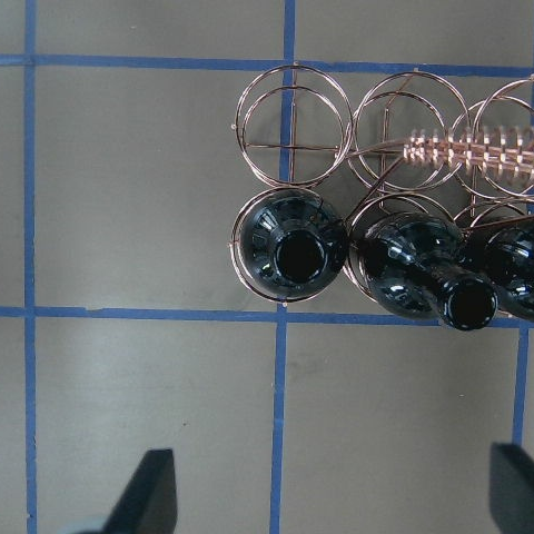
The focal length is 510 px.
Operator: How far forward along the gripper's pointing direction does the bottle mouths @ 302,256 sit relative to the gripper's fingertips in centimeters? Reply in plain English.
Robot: 8.9 centimetres forward.
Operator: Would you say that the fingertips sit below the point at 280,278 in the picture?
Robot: Yes.
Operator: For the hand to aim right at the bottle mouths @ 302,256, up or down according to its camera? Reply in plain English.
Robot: That's a move up.
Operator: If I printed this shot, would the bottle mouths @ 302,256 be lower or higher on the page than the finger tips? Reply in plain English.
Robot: The bottle mouths @ 302,256 is higher in the shot.
